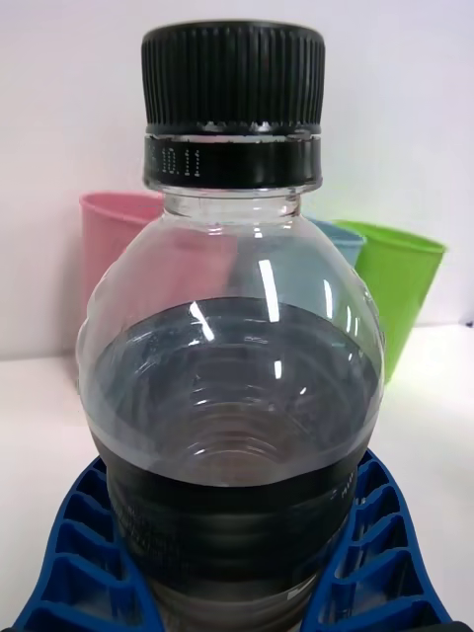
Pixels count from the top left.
Find the depth of the surface at 443,527. Report lengths in cm. No need to be exact.
35
Is the surface at 390,299 less than 85 centimetres away from where the picture was taken?
Yes.
Estimate depth: the surface at 427,170. Report lengths in cm. No need to be exact.
66
Quick check: how far is the surface at 203,3 from the surface at 390,299 (cm)? No need to be exact.
42
What distance separates the surface at 203,3 from the camera (cm)? No need to be exact.
42
Which has the larger depth value, the surface at 445,159 or the surface at 24,373?
surface at 445,159
Give the depth of the surface at 439,371 relative to the camera. Report lengths in cm. No need to be exact.
69
